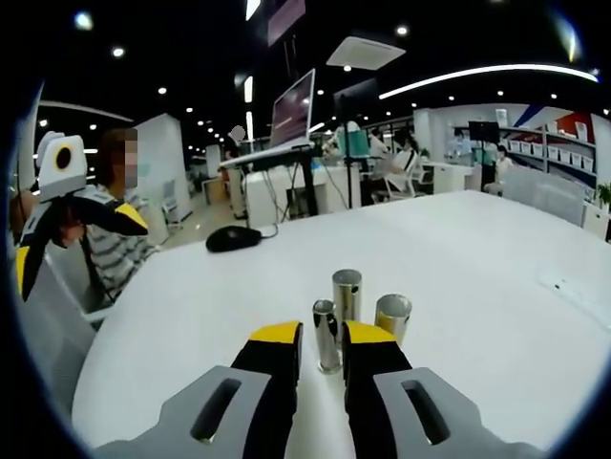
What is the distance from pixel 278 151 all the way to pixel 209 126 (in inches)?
206.46

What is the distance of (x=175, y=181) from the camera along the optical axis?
3.274m

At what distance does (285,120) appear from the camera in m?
0.620

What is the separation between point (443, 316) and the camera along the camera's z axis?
5.94 inches

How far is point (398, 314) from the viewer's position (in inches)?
3.55

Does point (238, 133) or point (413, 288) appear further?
point (238, 133)

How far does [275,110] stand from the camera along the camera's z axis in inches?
28.40

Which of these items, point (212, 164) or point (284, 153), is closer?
point (284, 153)

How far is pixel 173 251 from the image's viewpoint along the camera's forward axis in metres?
0.358

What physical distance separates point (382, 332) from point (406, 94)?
243.79 inches

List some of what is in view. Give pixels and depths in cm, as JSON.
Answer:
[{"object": "tall pin", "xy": [346, 297], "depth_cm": 12.4}, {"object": "wide pin", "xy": [391, 320], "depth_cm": 9.0}, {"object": "short pin", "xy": [325, 330], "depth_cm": 10.5}]

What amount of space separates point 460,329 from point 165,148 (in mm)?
4534

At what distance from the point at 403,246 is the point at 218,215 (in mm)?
4170

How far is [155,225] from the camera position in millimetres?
2303

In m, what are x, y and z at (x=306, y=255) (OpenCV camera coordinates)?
(-0.013, 0.032, 0.299)

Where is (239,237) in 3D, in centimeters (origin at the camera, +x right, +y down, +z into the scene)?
(-13.6, 0.7, 34.5)

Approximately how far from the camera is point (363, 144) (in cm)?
163.0

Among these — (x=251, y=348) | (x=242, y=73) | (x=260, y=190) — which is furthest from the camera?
(x=242, y=73)
